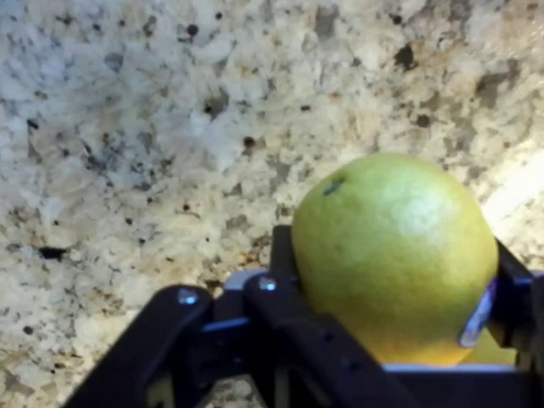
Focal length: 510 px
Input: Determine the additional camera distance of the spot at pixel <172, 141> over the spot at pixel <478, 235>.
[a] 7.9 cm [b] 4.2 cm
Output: [a] 7.9 cm
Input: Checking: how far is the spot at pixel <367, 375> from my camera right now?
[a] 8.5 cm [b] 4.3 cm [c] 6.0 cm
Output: [a] 8.5 cm
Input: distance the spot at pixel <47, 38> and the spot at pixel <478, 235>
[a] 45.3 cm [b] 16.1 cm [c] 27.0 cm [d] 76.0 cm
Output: [b] 16.1 cm
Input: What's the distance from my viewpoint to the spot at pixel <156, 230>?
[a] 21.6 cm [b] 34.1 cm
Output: [a] 21.6 cm
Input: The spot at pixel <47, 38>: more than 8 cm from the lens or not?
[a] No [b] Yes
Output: [b] Yes
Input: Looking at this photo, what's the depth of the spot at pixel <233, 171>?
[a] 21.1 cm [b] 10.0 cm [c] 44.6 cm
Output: [a] 21.1 cm
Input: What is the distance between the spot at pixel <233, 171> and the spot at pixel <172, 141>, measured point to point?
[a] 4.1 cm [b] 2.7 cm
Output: [b] 2.7 cm
